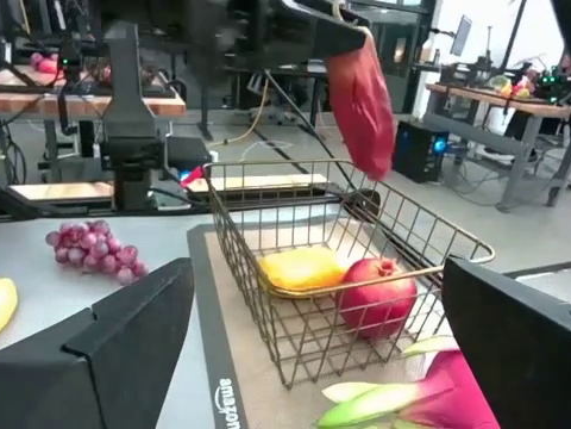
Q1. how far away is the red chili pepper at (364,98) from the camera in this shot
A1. approximately 27 cm

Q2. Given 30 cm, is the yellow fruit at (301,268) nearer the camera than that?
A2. no

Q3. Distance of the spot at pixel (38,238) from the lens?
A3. approximately 52 cm

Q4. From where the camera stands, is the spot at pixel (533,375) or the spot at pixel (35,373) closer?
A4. the spot at pixel (35,373)

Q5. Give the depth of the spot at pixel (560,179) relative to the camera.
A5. approximately 311 cm

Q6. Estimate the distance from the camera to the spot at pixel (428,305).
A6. approximately 47 cm

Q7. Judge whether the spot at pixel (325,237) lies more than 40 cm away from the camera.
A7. yes

